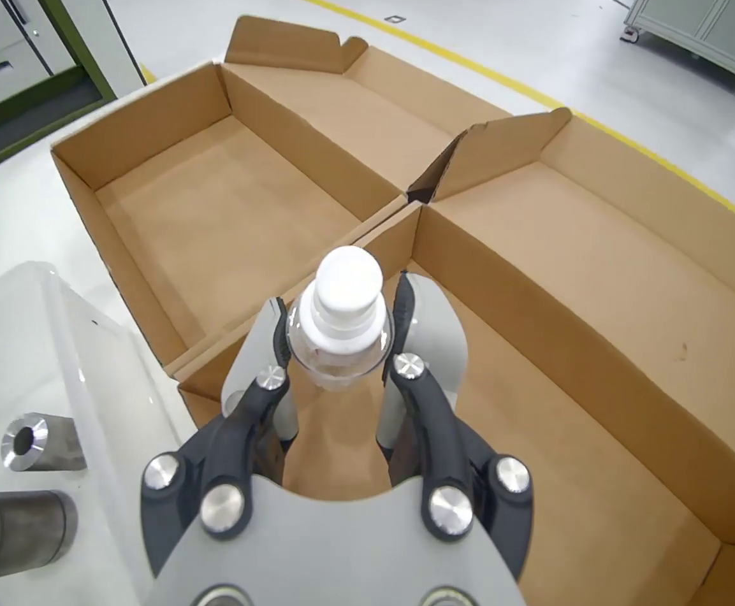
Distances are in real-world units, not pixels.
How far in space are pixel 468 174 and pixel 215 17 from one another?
292.1 centimetres

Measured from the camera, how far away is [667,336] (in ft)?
0.647

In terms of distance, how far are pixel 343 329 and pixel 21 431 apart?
250 millimetres

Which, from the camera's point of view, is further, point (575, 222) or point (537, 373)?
point (575, 222)

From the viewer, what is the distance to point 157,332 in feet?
0.687

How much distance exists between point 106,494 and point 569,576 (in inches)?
10.36

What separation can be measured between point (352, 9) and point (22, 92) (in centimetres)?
208.4

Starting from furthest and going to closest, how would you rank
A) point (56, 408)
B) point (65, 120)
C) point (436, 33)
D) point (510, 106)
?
1. point (436, 33)
2. point (510, 106)
3. point (65, 120)
4. point (56, 408)

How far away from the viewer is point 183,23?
200.2 centimetres

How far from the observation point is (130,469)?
14.2cm

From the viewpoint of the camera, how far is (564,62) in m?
1.643

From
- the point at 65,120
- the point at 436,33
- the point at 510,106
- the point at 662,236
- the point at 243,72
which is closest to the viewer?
the point at 662,236

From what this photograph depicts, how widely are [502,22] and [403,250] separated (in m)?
2.542

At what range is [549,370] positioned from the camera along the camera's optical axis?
0.231m

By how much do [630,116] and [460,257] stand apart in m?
1.894

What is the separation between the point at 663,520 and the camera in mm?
194

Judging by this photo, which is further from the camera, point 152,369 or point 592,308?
point 152,369

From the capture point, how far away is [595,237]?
257 millimetres

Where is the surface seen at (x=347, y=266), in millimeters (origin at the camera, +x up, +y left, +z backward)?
(10, 6, -85)

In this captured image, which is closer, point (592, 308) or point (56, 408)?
point (592, 308)

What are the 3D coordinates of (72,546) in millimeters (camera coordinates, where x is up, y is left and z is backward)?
(-175, 210, -188)

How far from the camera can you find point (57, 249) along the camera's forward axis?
0.999 feet

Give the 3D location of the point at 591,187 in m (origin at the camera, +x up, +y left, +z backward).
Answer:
(0.121, -0.233, -0.319)
